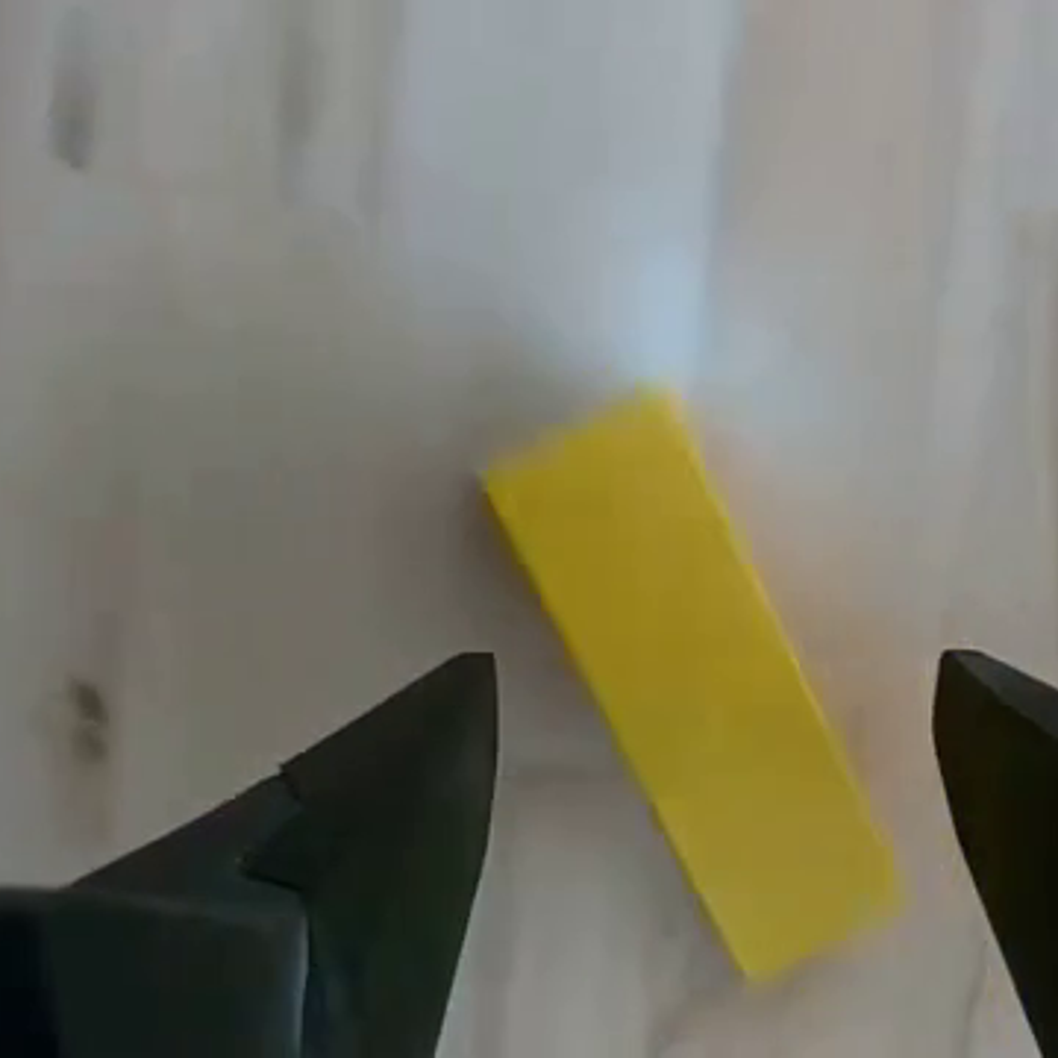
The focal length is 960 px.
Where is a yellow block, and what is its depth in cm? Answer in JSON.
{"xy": [606, 504], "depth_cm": 11.2}
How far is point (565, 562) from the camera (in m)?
0.11
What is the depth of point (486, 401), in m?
0.13
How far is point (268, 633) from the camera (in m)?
0.13
